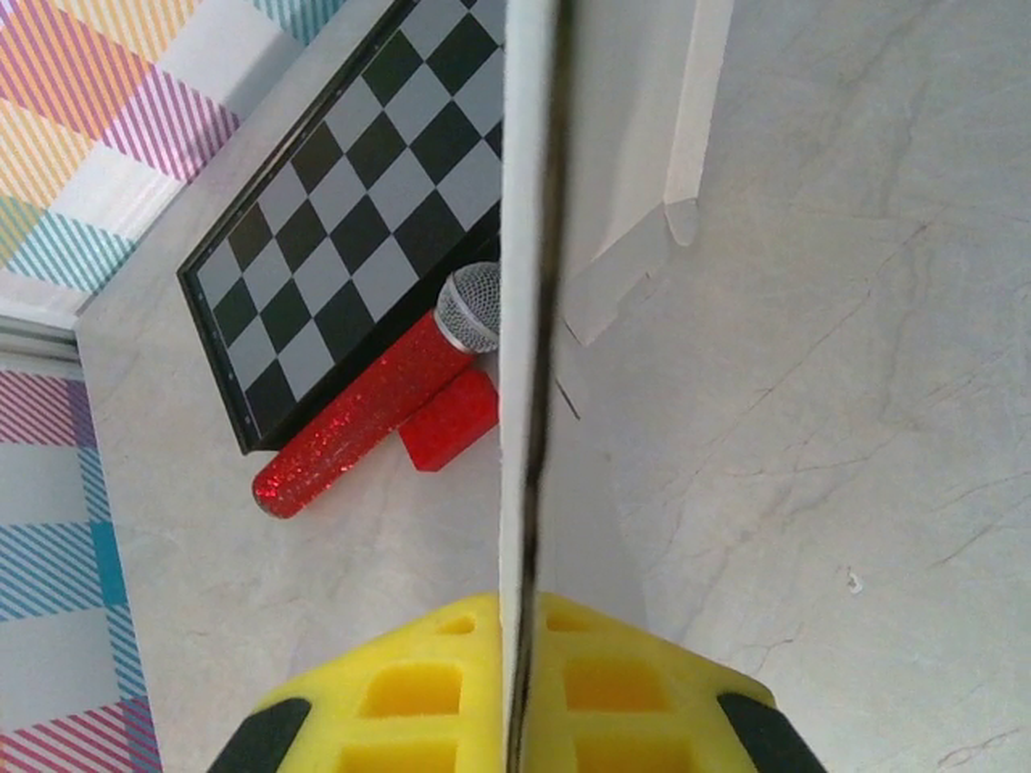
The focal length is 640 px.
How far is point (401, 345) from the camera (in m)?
0.37
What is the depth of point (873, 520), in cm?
27.3
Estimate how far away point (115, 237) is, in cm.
61.4
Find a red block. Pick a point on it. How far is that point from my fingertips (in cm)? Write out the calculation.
Where the fingertips would meet: at (511, 627), depth ≈ 9.3 cm
Red block: at (448, 432), depth ≈ 37.0 cm
Forward = object depth − fingertip depth = 37.0 − 9.3 = 27.7 cm
Right of the fingertips ≈ -3.4 cm
Down from the fingertips ≈ -1.0 cm
Total distance = √(forward² + right² + down²) = √(27.7² + (-3.4)² + (-1.0)²) = 27.9 cm
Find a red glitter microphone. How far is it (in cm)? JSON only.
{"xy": [363, 422], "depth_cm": 38.7}
